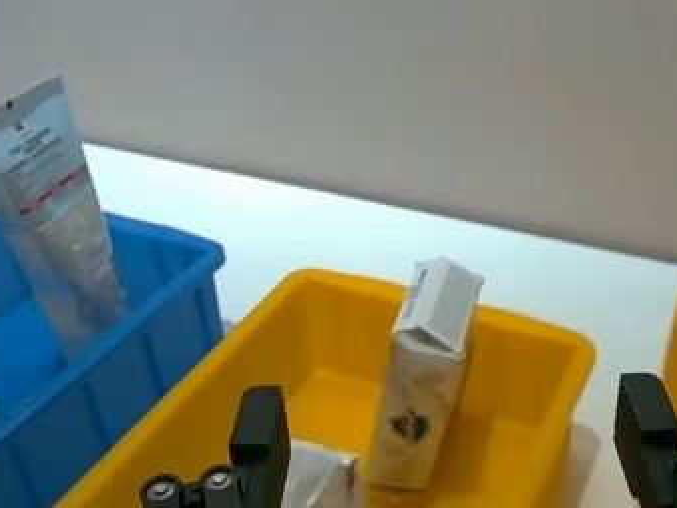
Camera-to-surface at (120, 252) range? A rough figure will do.
Answer: 52 centimeters
What's the distance to the surface at (58, 212) from the camera position? A rough figure will do.
Answer: 44 centimeters
Kindly provide the distance between the surface at (385, 409) and the surface at (138, 216). A rough figure will do.
Answer: 37 centimeters
Is the distance from the camera to the surface at (138, 216) greater than the distance to the surface at (44, 160)? Return a boolean.
Answer: true
what's the real distance the surface at (58, 212) to the surface at (44, 160)
A rough figure will do.
Answer: 3 centimeters
Which has the lower depth value, the surface at (385, 409) or the surface at (650, 186)?
Answer: the surface at (385, 409)
